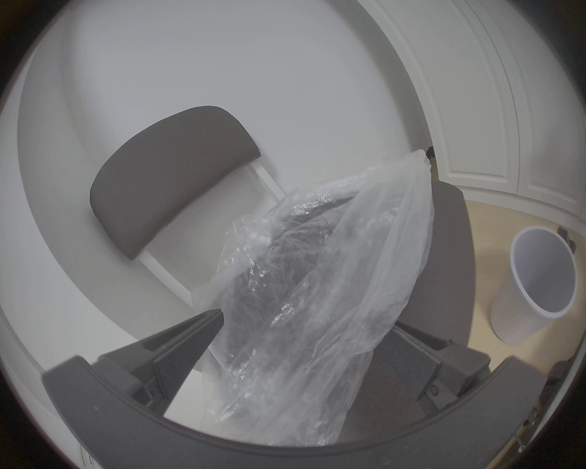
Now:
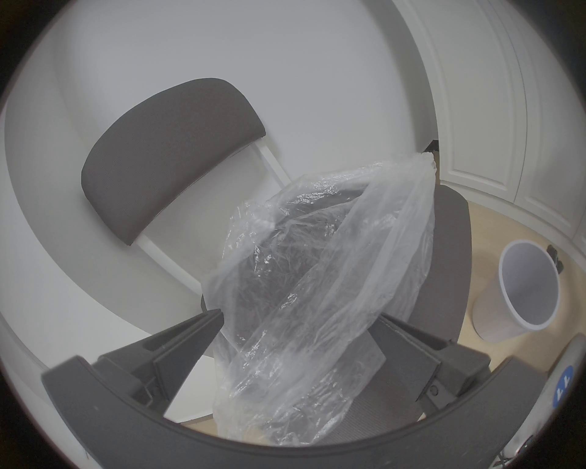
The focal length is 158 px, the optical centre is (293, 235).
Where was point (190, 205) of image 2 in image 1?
[192, 225]
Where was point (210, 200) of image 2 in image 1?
[211, 220]
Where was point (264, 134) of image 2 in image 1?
[259, 155]
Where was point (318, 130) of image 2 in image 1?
[312, 148]
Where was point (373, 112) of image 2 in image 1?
[365, 126]
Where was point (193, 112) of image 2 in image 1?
[191, 138]
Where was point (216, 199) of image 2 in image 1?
[216, 219]
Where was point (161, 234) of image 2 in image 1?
[162, 250]
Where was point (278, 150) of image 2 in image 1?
[274, 170]
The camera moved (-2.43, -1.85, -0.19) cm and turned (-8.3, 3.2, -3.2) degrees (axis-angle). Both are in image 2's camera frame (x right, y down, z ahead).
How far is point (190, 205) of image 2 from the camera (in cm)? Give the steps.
In image 1: (192, 225)
Lens distortion: too large to triangulate
Depth ≈ 35.1 cm
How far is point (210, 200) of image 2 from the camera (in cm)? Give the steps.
In image 1: (211, 220)
Lens distortion: too large to triangulate
Depth ≈ 37.3 cm
